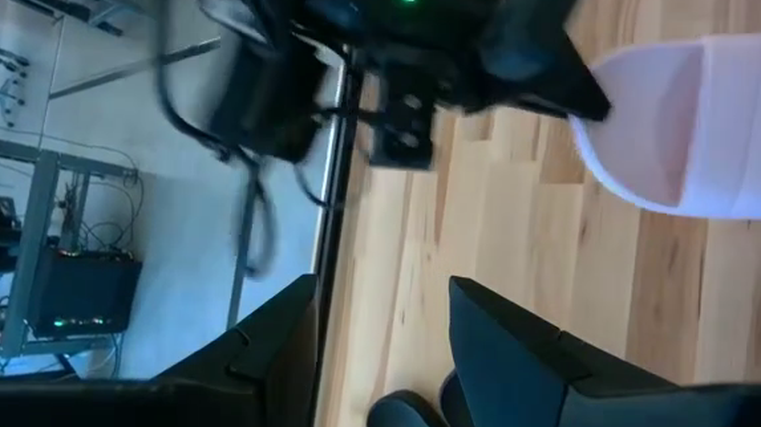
finger alignment to the pink slide at [687, 126]: Right 15.9cm, up 2.7cm
forward distance from fingertips along the tool axis to the pink slide at [687, 126]: 12.3cm
